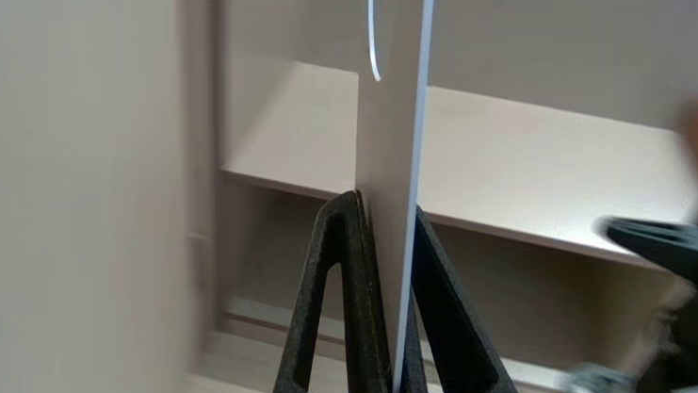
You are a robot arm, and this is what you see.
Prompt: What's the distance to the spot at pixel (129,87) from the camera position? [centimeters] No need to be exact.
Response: Estimated at 71cm.

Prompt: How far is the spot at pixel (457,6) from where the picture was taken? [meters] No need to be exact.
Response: The depth is 1.33m.

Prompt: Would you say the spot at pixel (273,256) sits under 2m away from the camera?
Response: Yes

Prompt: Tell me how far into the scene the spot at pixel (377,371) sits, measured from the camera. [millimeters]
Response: 90mm or so.

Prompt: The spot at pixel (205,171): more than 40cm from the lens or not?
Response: Yes

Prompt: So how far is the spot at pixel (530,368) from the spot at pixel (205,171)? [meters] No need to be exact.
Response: They're about 0.72m apart.

